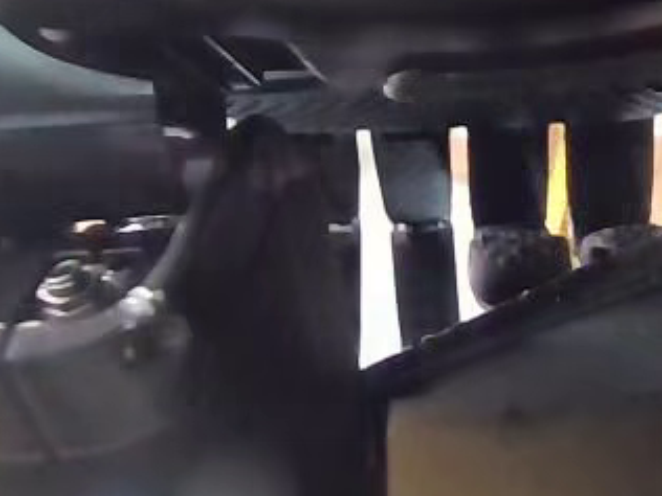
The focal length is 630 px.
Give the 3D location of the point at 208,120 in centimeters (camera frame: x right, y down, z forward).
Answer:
(-1.2, -1.3, 6.6)

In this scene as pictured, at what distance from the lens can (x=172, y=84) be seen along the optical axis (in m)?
0.063

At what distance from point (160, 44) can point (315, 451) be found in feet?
0.143

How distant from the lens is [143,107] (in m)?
0.063

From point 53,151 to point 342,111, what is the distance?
34 millimetres

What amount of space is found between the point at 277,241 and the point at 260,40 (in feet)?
0.063

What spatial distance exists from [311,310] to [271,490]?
19 millimetres

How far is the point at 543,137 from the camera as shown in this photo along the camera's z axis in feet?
0.412

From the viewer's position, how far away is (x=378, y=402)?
0.084 m

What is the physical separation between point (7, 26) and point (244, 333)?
3.5cm

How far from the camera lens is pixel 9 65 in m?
0.065

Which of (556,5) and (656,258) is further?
(656,258)

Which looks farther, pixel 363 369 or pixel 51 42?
pixel 363 369

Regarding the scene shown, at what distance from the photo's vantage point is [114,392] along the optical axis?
0.053 metres

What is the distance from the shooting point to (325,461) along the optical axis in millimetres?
70

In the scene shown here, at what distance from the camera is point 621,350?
80mm

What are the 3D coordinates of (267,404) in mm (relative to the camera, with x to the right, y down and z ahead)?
(-6, 15, 63)

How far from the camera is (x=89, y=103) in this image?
0.063 meters

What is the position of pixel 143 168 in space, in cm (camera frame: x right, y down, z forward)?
(-1.8, -0.8, 6.4)
